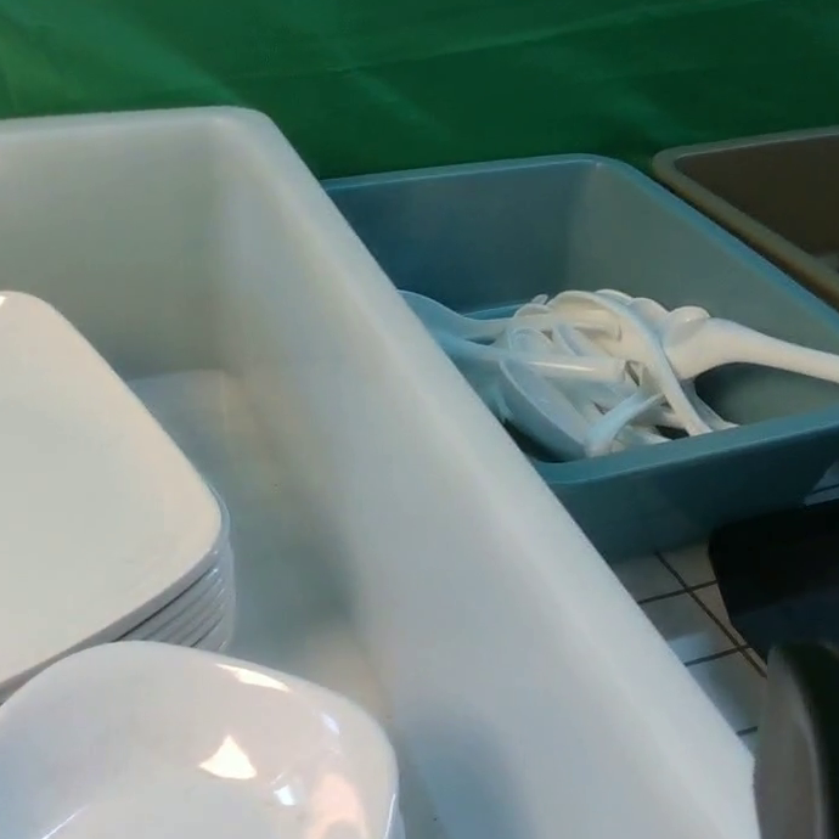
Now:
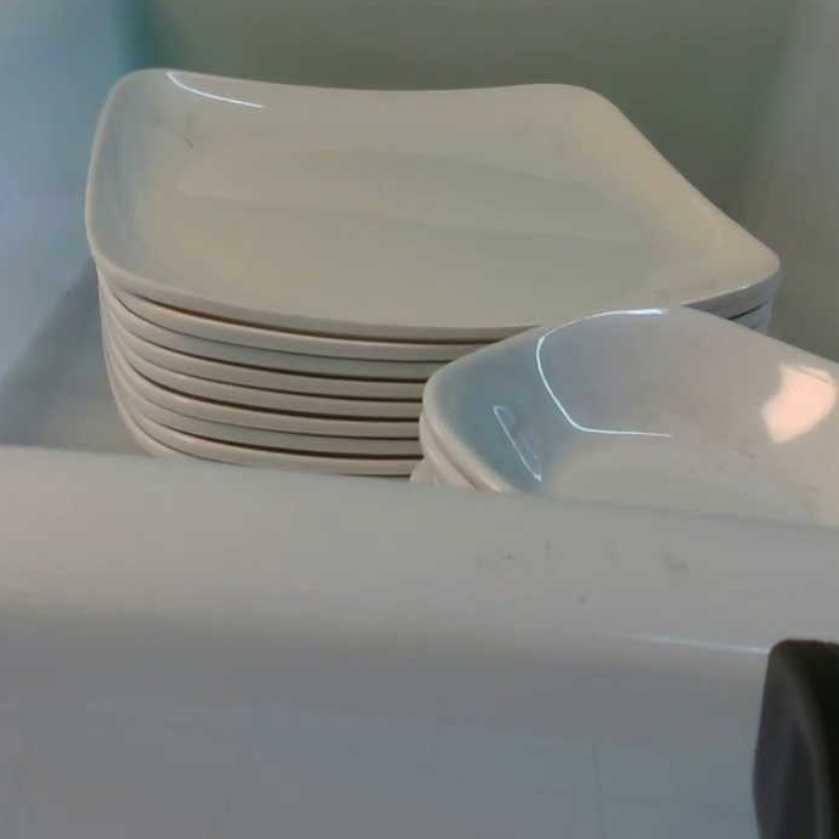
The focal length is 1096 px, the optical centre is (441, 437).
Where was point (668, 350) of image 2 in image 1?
[121, 693]
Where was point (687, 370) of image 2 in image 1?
[144, 705]
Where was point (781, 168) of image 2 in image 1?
[241, 312]
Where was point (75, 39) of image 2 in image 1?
out of view
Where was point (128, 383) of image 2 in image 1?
out of view
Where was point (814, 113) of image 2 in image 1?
[252, 269]
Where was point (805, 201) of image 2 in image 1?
[265, 354]
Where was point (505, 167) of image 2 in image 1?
out of view
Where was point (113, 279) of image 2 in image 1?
out of view
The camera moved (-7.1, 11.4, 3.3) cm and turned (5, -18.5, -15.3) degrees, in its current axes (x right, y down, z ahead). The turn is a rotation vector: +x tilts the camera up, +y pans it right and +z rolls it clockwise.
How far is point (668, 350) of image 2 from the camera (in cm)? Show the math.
Same point in image 1: (121, 693)
Lens distortion: small
Corrected for the turn = (121, 693) rotated by (-5, 18.5, 15.3) degrees = (410, 735)
Parallax in y = 735 - 350 = 385 px
Pixels from centre = 735 - 437 = 298 px
Depth = (focal length * move down - pixels from centre * move ahead) / parallax = (1096 * 11.4 - 298 * 3.3) / 385 = (12494.4 - 983.4) / 385 = 11511 / 385 = 29.9 cm
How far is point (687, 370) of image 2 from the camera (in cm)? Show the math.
Same point in image 1: (144, 705)
Lens distortion: small
Corrected for the turn = (144, 705) rotated by (-5, 18.5, 15.3) degrees = (427, 754)
Parallax in y = 754 - 370 = 384 px
Pixels from centre = 754 - 437 = 317 px
Depth = (focal length * move down - pixels from centre * move ahead) / parallax = (1096 * 11.4 - 317 * 3.3) / 384 = (12494.4 - 1046.1) / 384 = 11448.3 / 384 = 29.8 cm
